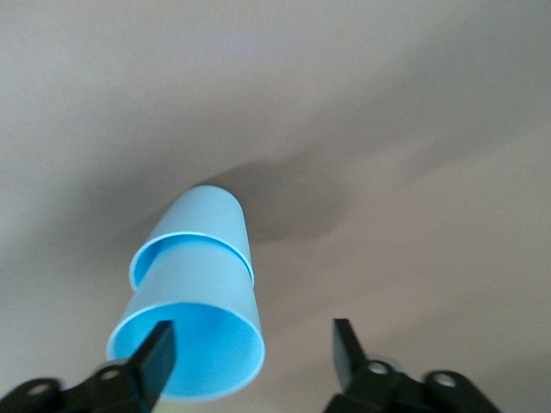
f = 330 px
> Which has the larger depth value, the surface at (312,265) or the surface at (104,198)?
surface at (312,265)
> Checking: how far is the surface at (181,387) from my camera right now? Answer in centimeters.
16.5
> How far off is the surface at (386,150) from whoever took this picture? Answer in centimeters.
26.8
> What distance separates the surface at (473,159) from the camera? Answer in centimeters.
27.5
